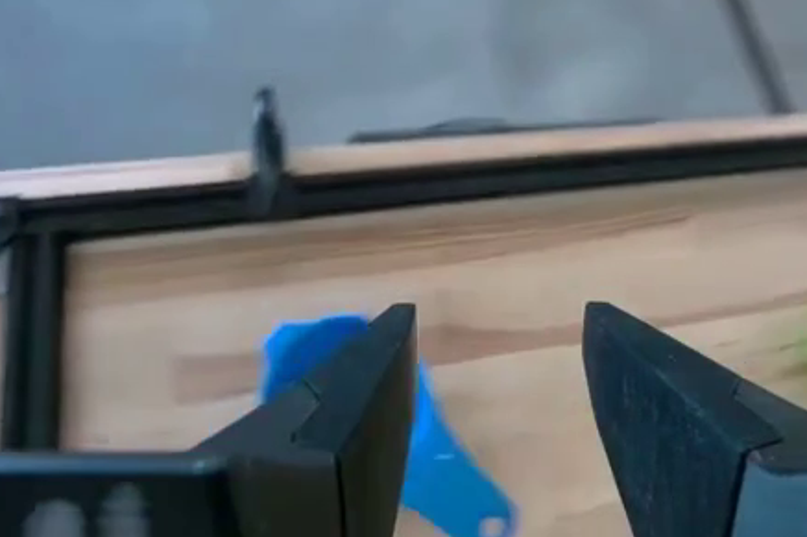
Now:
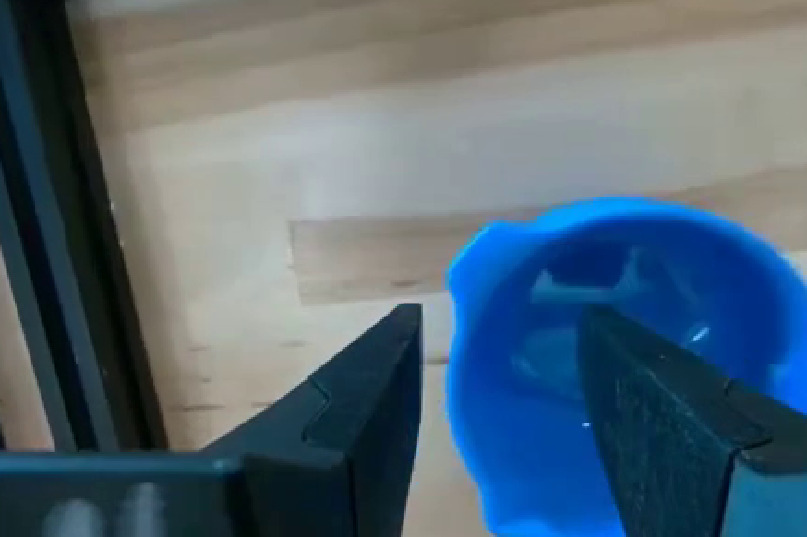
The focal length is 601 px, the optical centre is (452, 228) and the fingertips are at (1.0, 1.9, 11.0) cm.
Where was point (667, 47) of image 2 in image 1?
[368, 275]
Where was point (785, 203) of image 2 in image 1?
[426, 343]
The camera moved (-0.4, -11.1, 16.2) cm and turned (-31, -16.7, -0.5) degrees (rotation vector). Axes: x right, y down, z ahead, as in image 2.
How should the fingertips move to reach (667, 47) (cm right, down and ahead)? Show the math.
Match in image 1: (368, 275)
Lens distortion: small
Without the rotation = (368, 275) rotated by (31, 16.7, 0.5) degrees = (551, -75)
Disparity in y = -75 − 47 = -122 px
Pixels from centre = -75 − 228 = -303 px
Depth = (focal length × move down − pixels from centre × move ahead) / disparity = (601 × (-11.1) − (-303) × 16.2) / (-122) = (-6671.1 − (-4908.6)) / (-122) = -1762.5 / (-122) = 14.4 cm
Right of the camera = (x − centre x) × depth / focal length = (667 − 452) × 14.4 / 601 = 5.2 cm
Down from the camera = (y − centre y) × depth / focal length = (47 − 228) × 14.4 / 601 = -4.3 cm
From the fingertips = (right, down, depth) − fingertips = (5.2, -4.3, 14.4) − (1.0, 1.9, 11.0) = (4.2, -6.2, 3.4) cm
If I closed now, would that point be between the fingertips? no
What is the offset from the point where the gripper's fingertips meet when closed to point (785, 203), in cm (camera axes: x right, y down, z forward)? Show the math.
Match in image 1: (426, 343)
Lens distortion: small
Without the rotation = (426, 343) rotated by (31, 16.7, 0.5) degrees = (612, 4)
Disparity in y = 4 − 203 = -199 px
Pixels from centre = 4 − 228 = -224 px
Depth = (focal length × move down − pixels from centre × move ahead) / disparity = (601 × (-11.1) − (-224) × 16.2) / (-199) = (-6671.1 − (-3628.8)) / (-199) = -3042.3 / (-199) = 15.3 cm
Right of the camera = (x − centre x) × depth / focal length = (785 − 452) × 15.3 / 601 = 8.5 cm
Down from the camera = (y − centre y) × depth / focal length = (203 − 228) × 15.3 / 601 = -0.6 cm
From the fingertips = (right, down, depth) − fingertips = (8.5, -0.6, 15.3) − (1.0, 1.9, 11.0) = (7.5, -2.5, 4.3) cm
If I closed now, would that point be between the fingertips? no
